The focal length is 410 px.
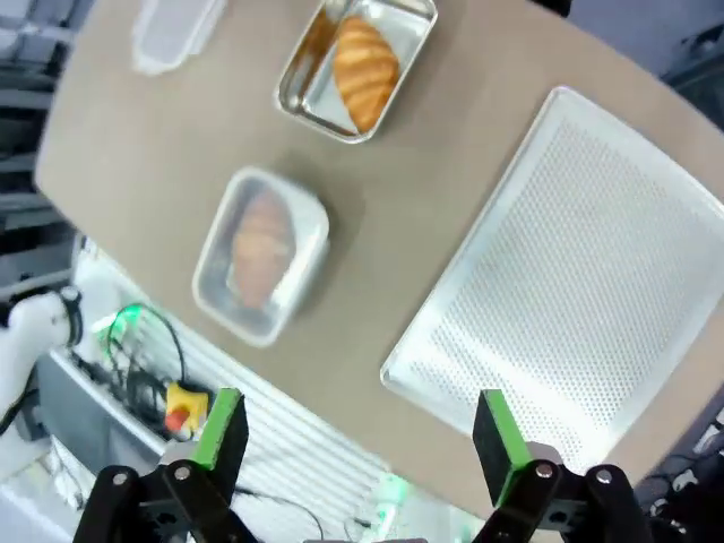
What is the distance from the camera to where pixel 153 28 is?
495mm

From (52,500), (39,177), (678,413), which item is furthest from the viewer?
(52,500)

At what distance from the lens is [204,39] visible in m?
0.474

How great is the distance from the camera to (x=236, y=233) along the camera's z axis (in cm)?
47.6

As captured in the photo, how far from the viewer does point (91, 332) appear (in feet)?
2.312

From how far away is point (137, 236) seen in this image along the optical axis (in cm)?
57.2

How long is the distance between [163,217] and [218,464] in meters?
0.540

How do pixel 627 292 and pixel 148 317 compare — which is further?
pixel 148 317

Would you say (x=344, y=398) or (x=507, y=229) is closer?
(x=507, y=229)

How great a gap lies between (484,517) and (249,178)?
549 millimetres

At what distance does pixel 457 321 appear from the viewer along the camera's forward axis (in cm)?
45.9

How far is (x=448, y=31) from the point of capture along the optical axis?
0.397m

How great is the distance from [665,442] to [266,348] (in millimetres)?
568

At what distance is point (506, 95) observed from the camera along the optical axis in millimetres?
397

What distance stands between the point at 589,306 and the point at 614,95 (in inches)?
9.48

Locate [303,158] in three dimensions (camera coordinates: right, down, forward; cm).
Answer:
(-7.1, -14.5, 47.5)

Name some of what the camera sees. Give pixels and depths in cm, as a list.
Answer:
- container (263, 255): 47.1 cm
- croissant (364, 71): 38.8 cm

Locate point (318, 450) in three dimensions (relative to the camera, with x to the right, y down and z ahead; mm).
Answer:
(-84, 322, 722)
